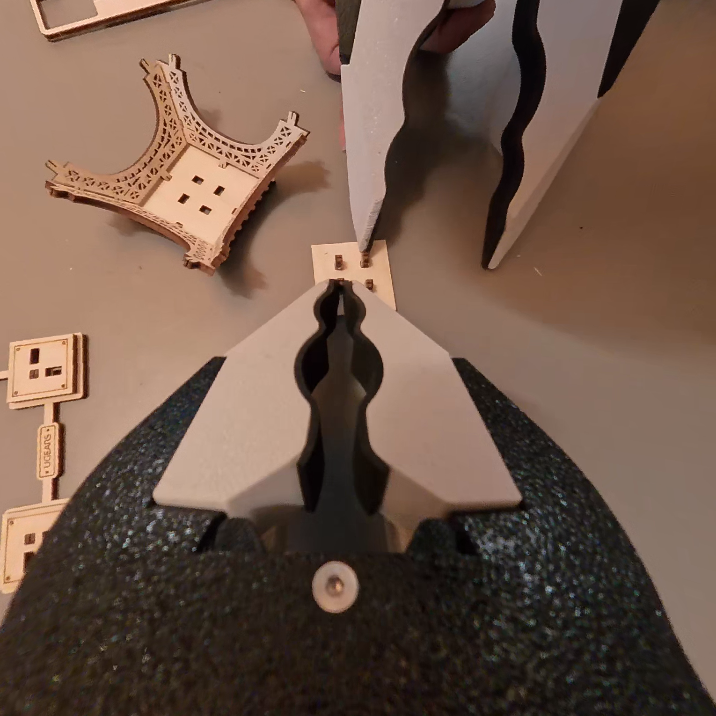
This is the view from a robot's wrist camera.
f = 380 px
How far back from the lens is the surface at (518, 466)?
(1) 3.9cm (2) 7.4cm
(2) 7.4cm
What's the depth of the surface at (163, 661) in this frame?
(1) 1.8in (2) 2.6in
(1) 1.8in
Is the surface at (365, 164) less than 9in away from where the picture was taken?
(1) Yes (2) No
(1) Yes
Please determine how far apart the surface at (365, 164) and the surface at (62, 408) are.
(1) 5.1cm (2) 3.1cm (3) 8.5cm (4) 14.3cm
(4) 14.3cm
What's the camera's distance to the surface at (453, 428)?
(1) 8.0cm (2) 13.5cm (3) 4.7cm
(1) 8.0cm
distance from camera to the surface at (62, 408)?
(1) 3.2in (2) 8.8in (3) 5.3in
(3) 5.3in
